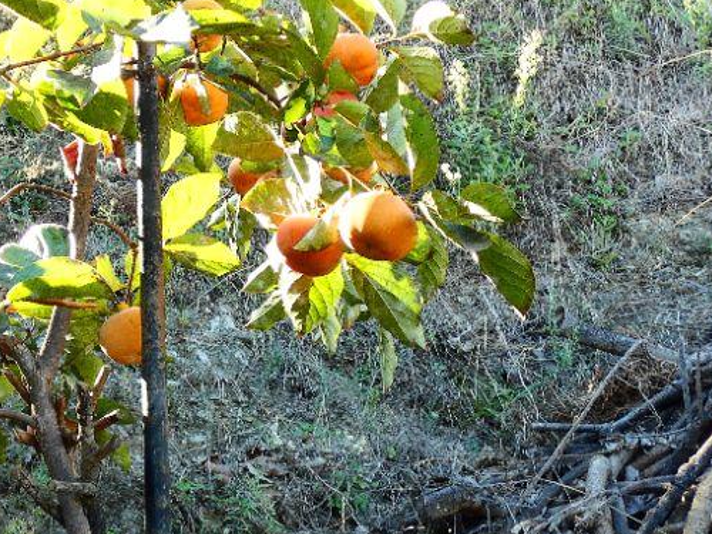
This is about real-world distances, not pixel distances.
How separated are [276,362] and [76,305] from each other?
2018 millimetres

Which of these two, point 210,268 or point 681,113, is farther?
point 681,113

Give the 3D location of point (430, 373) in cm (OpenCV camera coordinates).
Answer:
(21, 31, 327)

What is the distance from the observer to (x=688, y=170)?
407 centimetres

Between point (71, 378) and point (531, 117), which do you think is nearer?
point (71, 378)

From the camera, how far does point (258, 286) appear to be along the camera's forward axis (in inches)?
49.1

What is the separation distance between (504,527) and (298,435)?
61 centimetres

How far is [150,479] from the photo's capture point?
3.55 ft

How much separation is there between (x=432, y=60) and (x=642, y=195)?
116 inches

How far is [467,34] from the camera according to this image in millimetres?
1185

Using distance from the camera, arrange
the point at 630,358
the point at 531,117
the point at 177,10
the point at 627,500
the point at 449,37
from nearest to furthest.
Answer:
the point at 177,10 → the point at 449,37 → the point at 627,500 → the point at 630,358 → the point at 531,117

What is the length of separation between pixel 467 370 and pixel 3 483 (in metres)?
1.40

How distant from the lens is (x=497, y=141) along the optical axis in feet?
13.3

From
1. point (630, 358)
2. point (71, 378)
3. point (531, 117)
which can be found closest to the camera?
point (71, 378)

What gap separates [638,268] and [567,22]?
132 cm

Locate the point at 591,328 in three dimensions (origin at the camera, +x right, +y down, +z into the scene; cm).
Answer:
(69, 19, 348)

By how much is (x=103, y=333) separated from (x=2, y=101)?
284 mm

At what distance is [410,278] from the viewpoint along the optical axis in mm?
1220

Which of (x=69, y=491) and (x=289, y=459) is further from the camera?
(x=289, y=459)

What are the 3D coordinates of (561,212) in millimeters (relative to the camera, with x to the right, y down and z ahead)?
(680, -184, 3887)

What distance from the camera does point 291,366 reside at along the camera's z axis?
10.5ft

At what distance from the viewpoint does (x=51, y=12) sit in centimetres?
105

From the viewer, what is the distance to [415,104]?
46.7 inches
